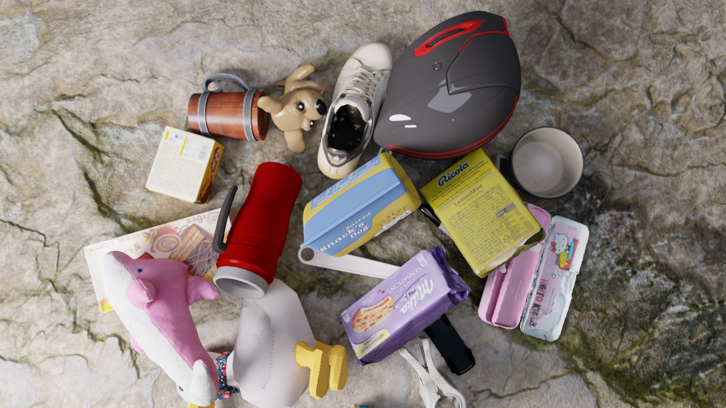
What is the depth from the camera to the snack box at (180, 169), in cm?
83.8
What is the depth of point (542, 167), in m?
0.816
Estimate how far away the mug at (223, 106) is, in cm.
84.4
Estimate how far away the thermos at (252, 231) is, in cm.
77.9
